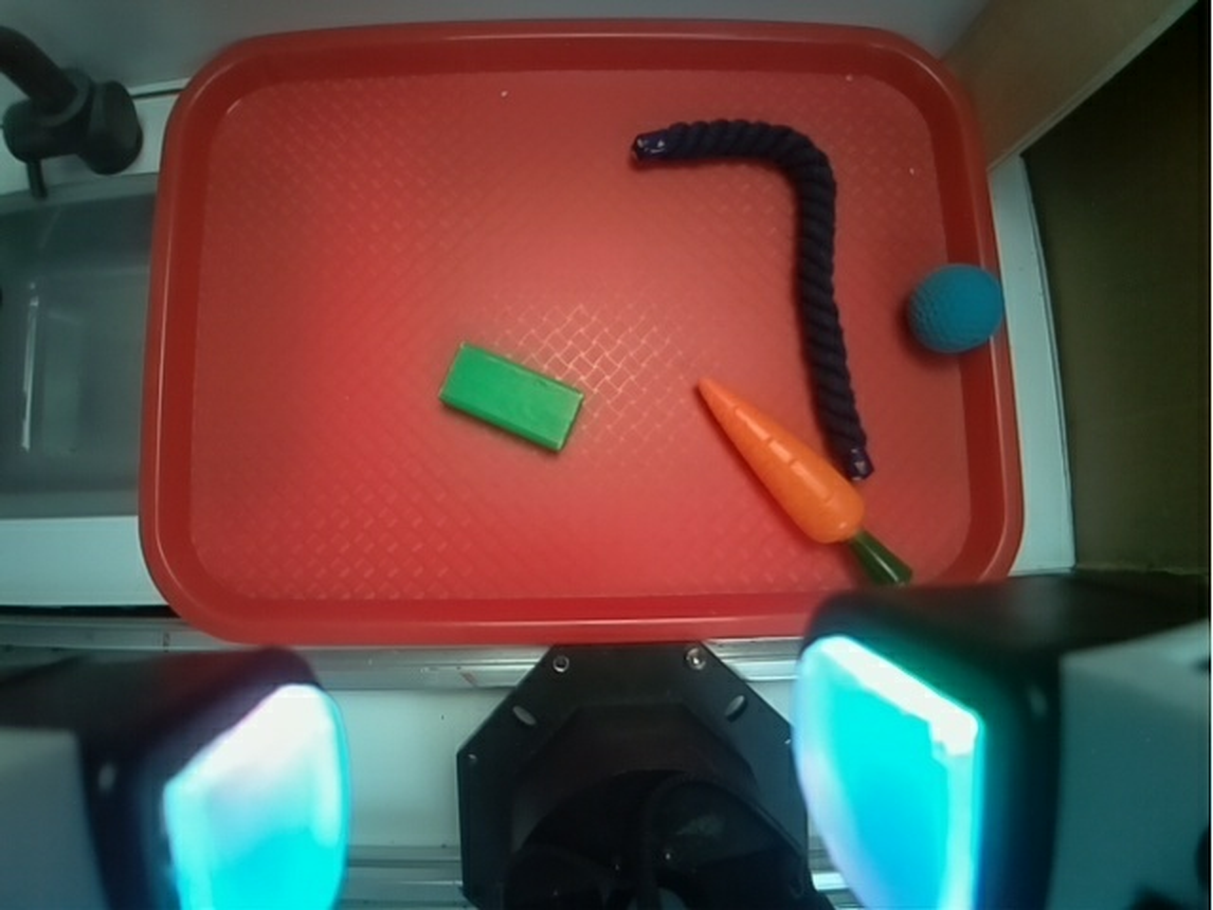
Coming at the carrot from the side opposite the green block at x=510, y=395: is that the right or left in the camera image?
right
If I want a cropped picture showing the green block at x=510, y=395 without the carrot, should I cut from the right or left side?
right
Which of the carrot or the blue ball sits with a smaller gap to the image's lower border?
the carrot
